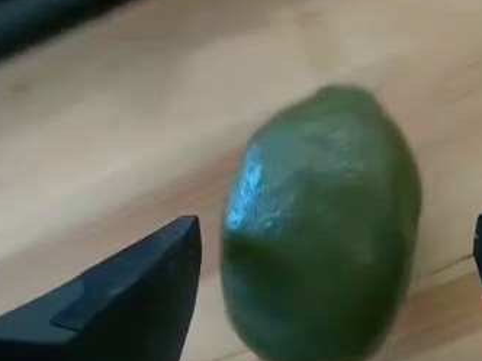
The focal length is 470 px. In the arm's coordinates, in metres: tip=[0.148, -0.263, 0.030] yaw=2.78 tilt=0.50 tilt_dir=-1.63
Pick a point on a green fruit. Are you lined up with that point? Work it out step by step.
Green fruit: pixel (320, 219)
Going straight down, the gripper lands at: (348, 235)
Error right in the picture ≈ -0.006 m
Error up in the picture ≈ 0.003 m
Picture right, in the arm's axes = (cos(yaw), sin(yaw)) = (cos(2.78), sin(2.78)) = (-0.935, 0.354)
Picture up, in the arm's axes = (-sin(yaw), cos(yaw)) = (-0.354, -0.935)
Move = error right × picture right + error up × picture up = -0.006 × (-0.935, 0.354) + 0.003 × (-0.354, -0.935) = (0.005, -0.005) m
Goal = tip + move = (0.148, -0.263) + (0.005, -0.005) = (0.153, -0.268) m
Length of the move = √(0.005² + (-0.005)²) = 0.007 m
Lined up (within 0.02 m)? 0.007 < 0.02, so yes
